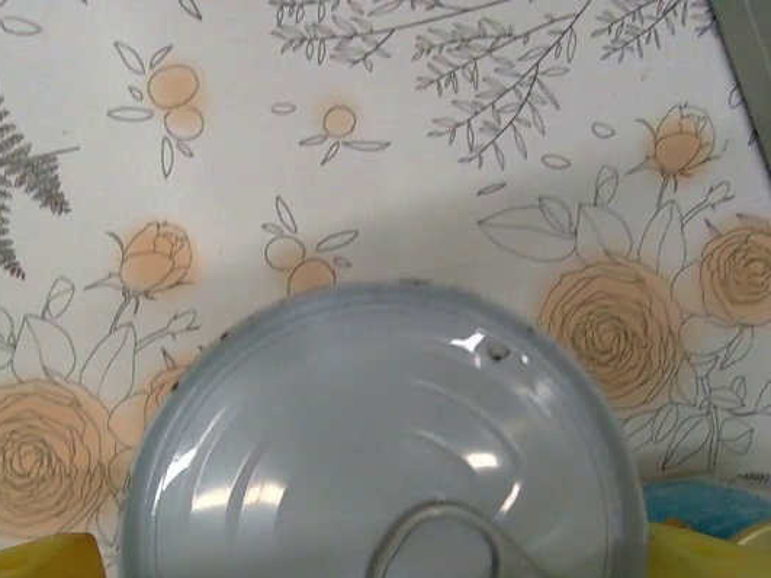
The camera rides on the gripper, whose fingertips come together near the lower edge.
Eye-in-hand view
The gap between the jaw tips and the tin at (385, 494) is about 22 millimetres.
